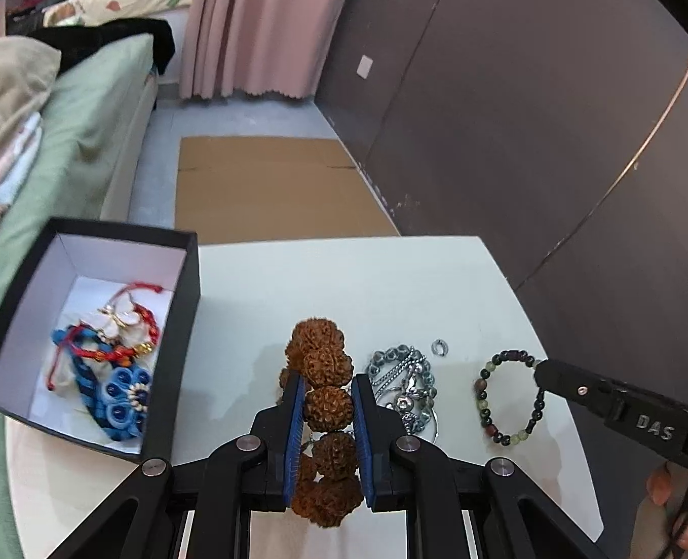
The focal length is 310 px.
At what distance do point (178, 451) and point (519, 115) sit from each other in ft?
2.65

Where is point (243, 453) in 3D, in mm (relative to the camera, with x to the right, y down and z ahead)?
(-25, 44, 67)

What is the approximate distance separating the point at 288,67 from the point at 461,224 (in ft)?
3.79

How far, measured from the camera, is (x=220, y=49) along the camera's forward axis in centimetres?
103.5

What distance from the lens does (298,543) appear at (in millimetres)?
121

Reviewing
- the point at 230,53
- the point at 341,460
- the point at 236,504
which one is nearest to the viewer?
the point at 236,504

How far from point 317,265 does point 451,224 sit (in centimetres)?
67.2

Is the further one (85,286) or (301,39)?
(301,39)

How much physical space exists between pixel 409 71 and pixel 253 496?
111.8cm

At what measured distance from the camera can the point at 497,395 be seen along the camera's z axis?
0.714 ft

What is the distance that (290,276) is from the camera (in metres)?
0.23

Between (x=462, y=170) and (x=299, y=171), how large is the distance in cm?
58.3

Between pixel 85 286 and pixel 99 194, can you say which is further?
pixel 99 194

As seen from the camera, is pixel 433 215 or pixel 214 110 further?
pixel 214 110

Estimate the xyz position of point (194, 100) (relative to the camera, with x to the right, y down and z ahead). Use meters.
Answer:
(-0.727, -0.919, 1.248)

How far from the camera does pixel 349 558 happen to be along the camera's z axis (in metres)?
0.12

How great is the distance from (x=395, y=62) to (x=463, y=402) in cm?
110.9

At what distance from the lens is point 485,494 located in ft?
0.19

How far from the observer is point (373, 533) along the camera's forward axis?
134 millimetres

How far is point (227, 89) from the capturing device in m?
1.22

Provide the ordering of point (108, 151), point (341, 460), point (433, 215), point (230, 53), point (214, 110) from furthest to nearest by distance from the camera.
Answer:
1. point (214, 110)
2. point (230, 53)
3. point (433, 215)
4. point (108, 151)
5. point (341, 460)

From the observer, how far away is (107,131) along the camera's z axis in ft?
1.33

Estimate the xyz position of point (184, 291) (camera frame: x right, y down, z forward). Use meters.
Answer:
(-0.080, 0.005, 0.142)
